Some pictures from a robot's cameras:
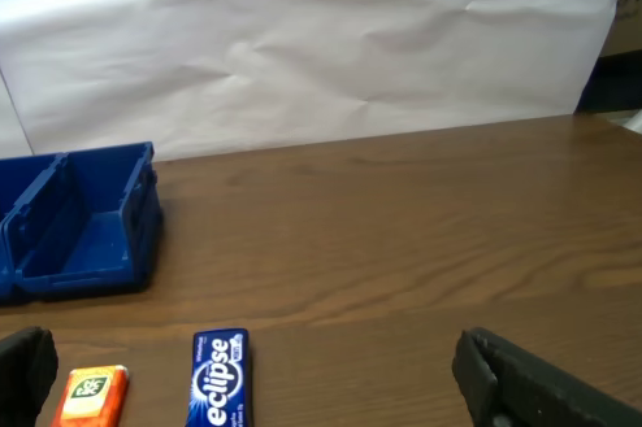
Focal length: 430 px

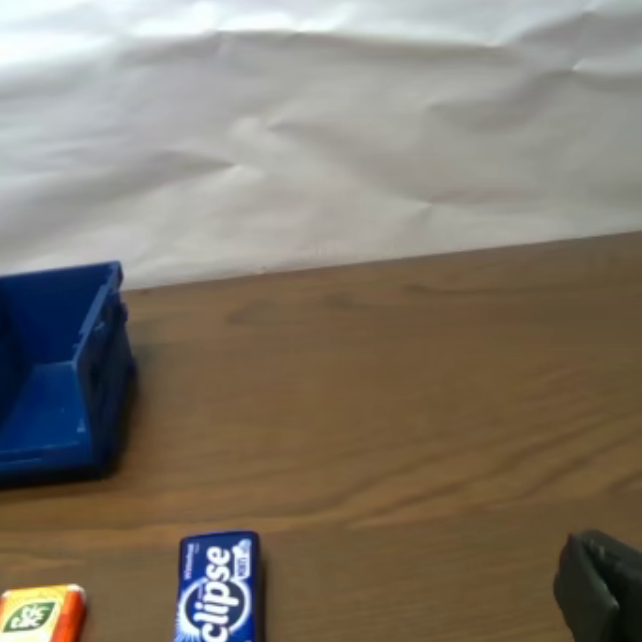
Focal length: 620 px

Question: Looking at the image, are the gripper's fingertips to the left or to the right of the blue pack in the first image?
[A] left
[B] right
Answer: [B] right

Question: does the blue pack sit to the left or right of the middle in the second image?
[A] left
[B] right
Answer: [A] left

